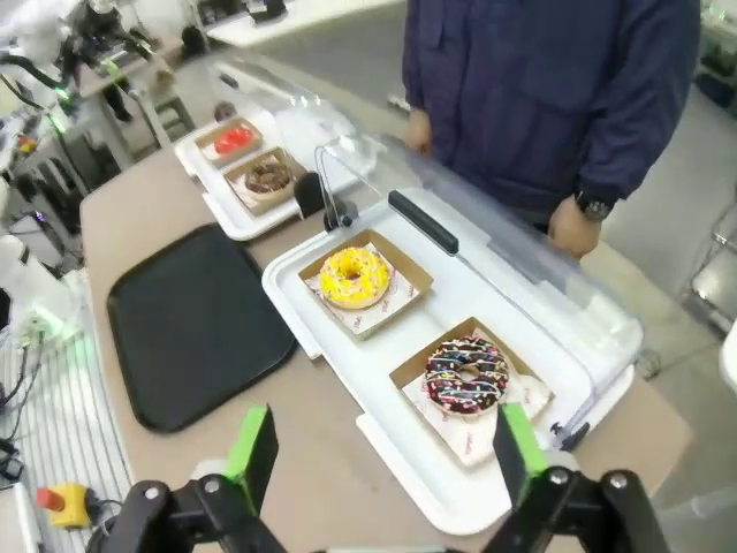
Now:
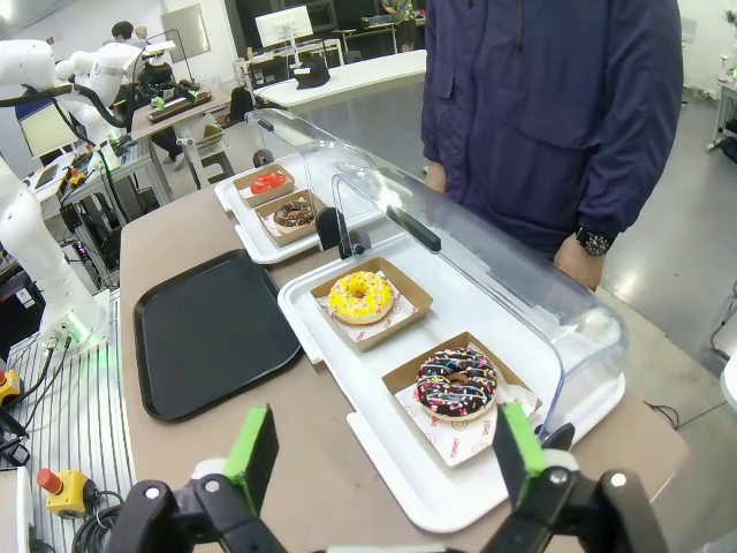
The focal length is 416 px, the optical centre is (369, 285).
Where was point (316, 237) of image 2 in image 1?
[295, 205]
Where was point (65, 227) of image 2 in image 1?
[20, 198]
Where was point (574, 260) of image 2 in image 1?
[571, 225]
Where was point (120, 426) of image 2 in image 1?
[110, 429]
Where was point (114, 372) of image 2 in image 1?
[94, 365]
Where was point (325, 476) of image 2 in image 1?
[340, 482]
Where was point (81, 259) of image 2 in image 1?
[41, 229]
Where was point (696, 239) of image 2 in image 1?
[671, 176]
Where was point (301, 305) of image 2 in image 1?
[289, 290]
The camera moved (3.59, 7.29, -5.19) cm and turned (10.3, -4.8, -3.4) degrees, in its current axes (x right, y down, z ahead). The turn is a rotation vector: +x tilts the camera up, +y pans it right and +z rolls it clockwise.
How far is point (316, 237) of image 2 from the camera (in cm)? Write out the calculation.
Match in image 1: (295, 205)
Lens distortion: small
Without the rotation = (295, 205) rotated by (-10.3, 4.8, 3.4) degrees = (334, 278)
Parallax in y = 278 - 237 = 41 px
Pixels from centre = 278 - 285 = -7 px
Depth = (focal length * move down - pixels from centre * move ahead) / parallax = (416 * 7.29 - (-7) * (-5.19)) / 41 = (3032.64 - 36.33) / 41 = 2996.31 / 41 = 73.1 cm
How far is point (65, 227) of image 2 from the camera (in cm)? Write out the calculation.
Match in image 1: (20, 198)
Lens distortion: too large to triangulate
Depth: about 200.6 cm
